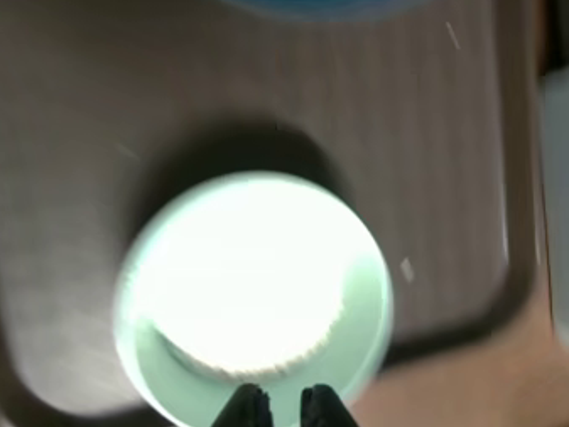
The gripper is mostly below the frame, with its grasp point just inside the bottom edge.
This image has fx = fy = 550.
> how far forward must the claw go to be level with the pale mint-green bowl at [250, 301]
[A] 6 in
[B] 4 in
[A] 6 in
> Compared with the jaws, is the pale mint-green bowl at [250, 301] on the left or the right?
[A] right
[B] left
[B] left
